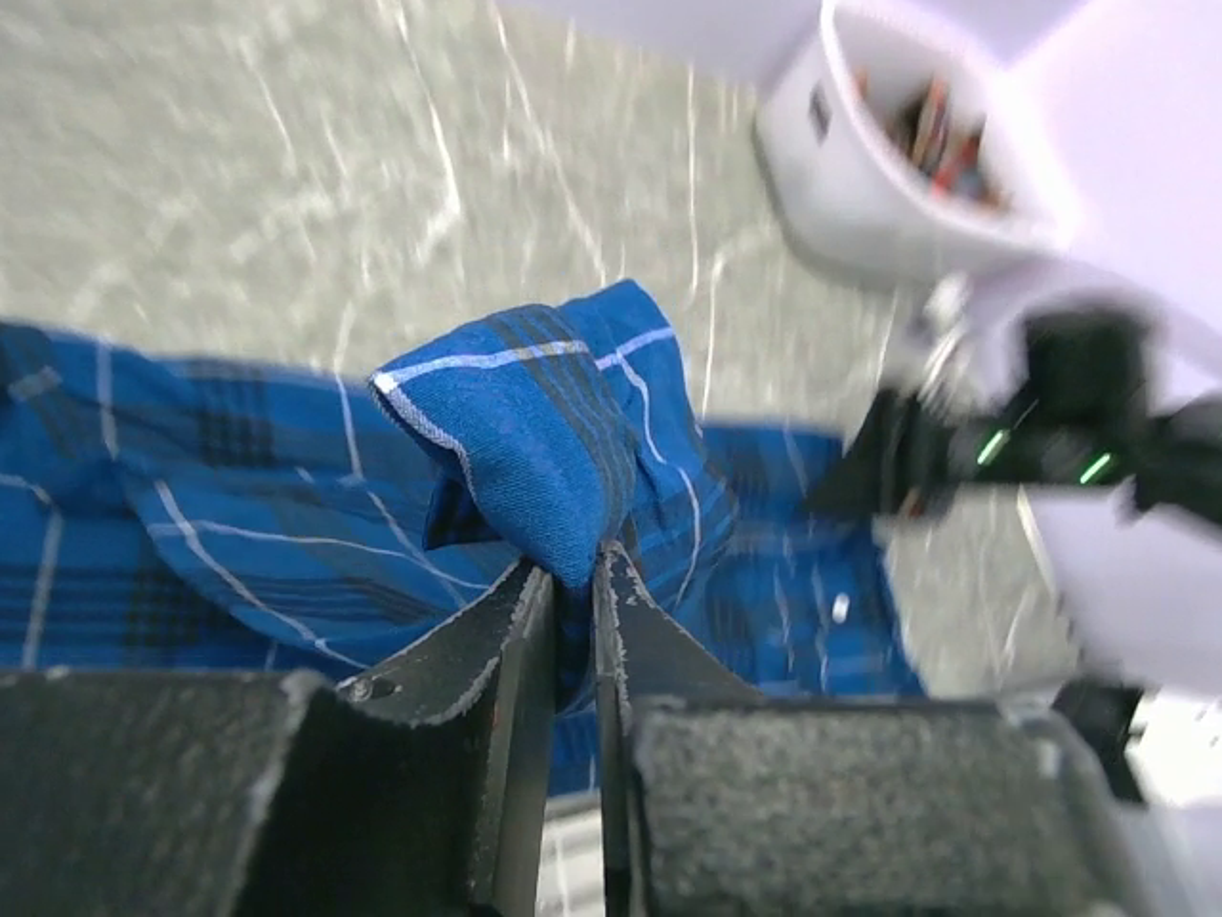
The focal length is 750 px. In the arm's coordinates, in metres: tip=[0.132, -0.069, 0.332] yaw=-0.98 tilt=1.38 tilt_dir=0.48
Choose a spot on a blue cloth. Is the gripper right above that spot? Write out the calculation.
Blue cloth: pixel (537, 428)
Going straight down, the gripper lands at: (578, 552)
Error right in the image ≈ -0.015 m
Error up in the image ≈ 0.019 m
Image right, in the arm's axes = (cos(yaw), sin(yaw)) = (cos(-0.98), sin(-0.98)) = (0.557, -0.830)
Image up, in the arm's axes = (-sin(yaw), cos(yaw)) = (0.830, 0.557)
Move = error right × image right + error up × image up = -0.015 × (0.557, -0.830) + 0.019 × (0.830, 0.557) = (0.007, 0.023) m
Target = tip + move = (0.132, -0.069) + (0.007, 0.023) = (0.139, -0.046) m
Length of the move = √(0.007² + 0.023²) = 0.024 m
Lined up (within 0.02 m)? 0.024 ≥ 0.02, so no
